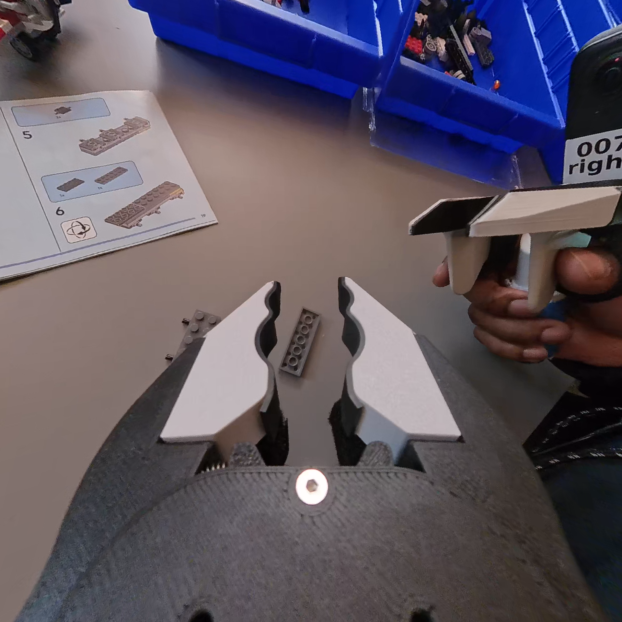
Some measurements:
What depth does the camera see point (85, 453) at in centimetres? Round it. Answer in a sentence.
Seen from the camera, point (85, 453) lies at a depth of 14 cm.
Which of point (385, 330) and point (319, 360) is at the greater distance from the camera? Answer in a sentence.
Measured from the camera, the farther of point (385, 330) and point (319, 360) is point (319, 360).
Give me the depth of point (441, 147). Give it in centimetres. Round it. Answer in a sentence.
The range from the camera to point (441, 147) is 30 cm.
